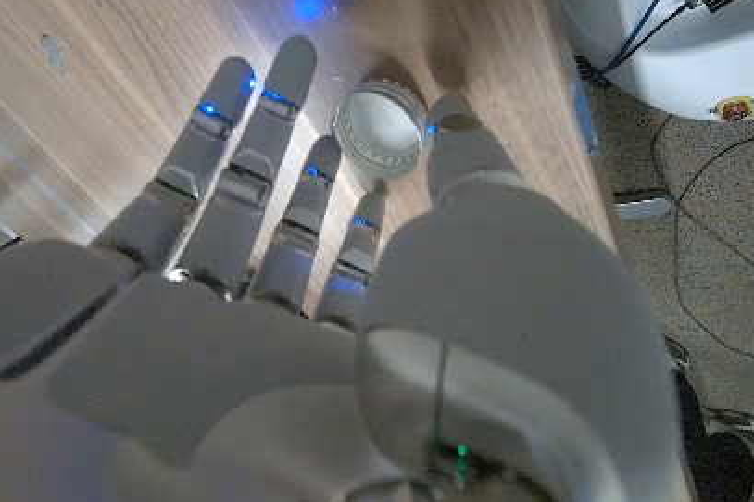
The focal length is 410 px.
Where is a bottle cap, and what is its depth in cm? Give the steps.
Pixel: (382, 128)
Edge pixels: (351, 161), (416, 96)
Size in pixels = √((416 − 351)² + (161 − 96)²) = 92 px
True size ≈ 4.0 cm
Distance = focal length × true size ÷ size in pixels = 410 × 4.0 ÷ 92 = 17.8 cm
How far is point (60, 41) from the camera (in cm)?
24.4
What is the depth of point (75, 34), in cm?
23.3
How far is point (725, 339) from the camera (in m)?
1.243
